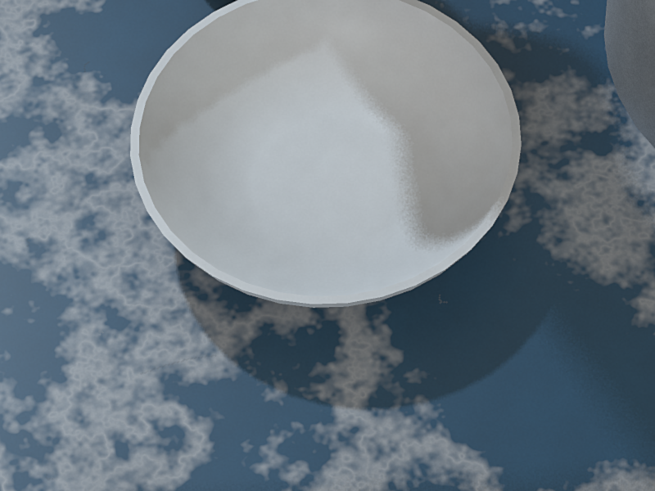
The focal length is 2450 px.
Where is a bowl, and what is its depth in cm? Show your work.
Pixel: (325, 147)
Edge pixels: (130, 153), (519, 153)
Size in pixels = 519 - 130 = 389 px
True size: about 13.4 cm
Depth = focal length * true size / size in pixels = 2450 * 13.4 / 389 = 84.4 cm
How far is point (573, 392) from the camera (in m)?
0.827
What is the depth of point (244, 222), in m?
0.861
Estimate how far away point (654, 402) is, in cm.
82.5
